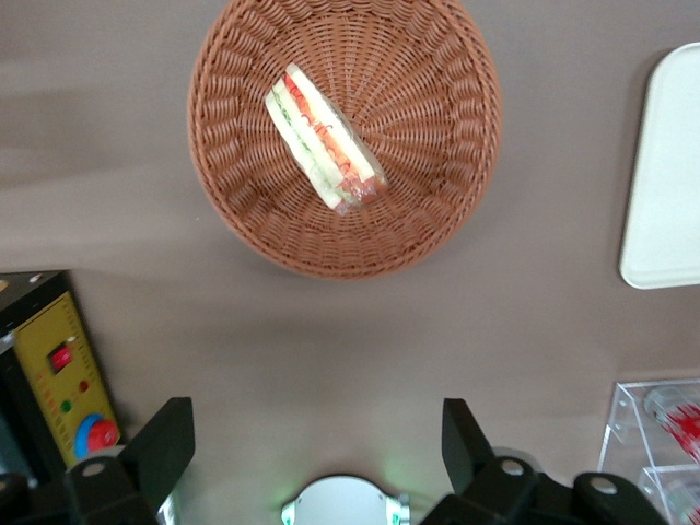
Fingertips: closer than 0.4 metres to the basket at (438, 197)? yes
Fingertips: closer than 0.4 metres to the sandwich? yes
